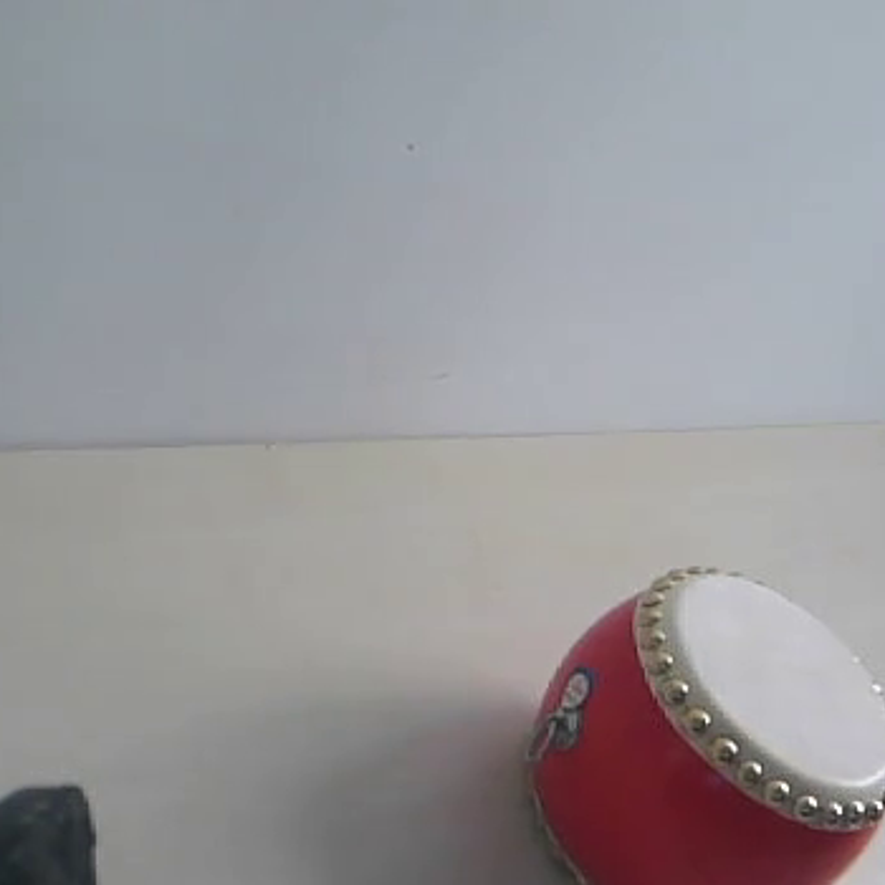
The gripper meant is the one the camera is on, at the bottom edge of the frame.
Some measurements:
left or right from the jaws to the red drum at [726, 759]: right
TCP to the red drum at [726, 759] along tool axis: 28.1 centimeters
